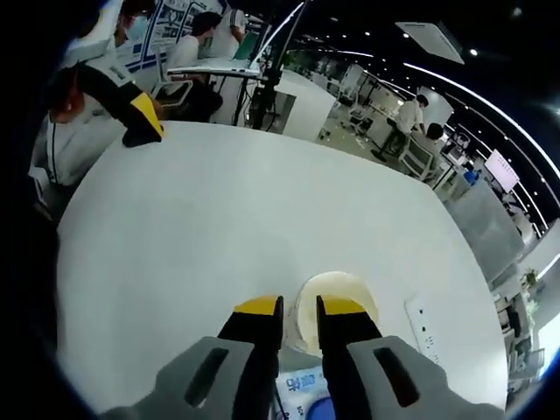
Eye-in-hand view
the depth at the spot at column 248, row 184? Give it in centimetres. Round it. 30
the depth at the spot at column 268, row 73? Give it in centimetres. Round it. 53
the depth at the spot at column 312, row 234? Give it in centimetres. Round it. 28
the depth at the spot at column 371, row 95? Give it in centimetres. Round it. 424
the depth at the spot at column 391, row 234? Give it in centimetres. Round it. 36
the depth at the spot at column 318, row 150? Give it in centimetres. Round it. 49
